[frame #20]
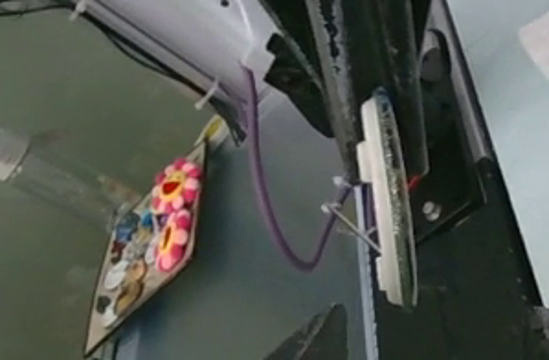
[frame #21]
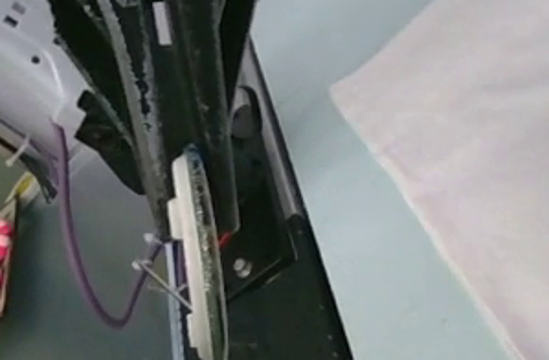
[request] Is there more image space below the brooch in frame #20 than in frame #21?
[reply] Yes.
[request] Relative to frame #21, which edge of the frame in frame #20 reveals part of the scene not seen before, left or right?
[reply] Left.
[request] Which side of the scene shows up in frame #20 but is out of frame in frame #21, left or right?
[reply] Left.
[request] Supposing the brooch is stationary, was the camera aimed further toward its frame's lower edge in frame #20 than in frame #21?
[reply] Yes.
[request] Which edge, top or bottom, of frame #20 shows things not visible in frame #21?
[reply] Bottom.
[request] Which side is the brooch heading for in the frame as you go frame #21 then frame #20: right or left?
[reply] Right.
